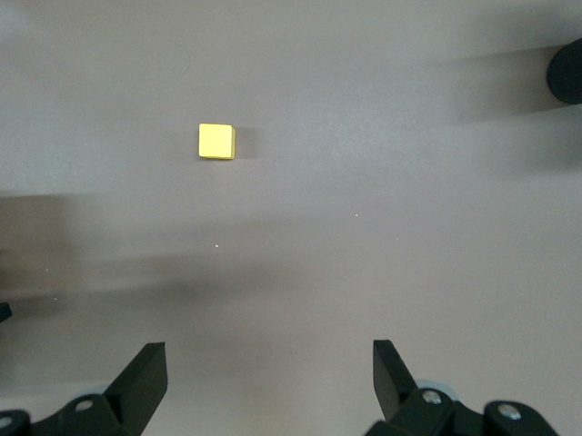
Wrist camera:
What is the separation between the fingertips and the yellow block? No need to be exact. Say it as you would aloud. four hundred thirty-three millimetres
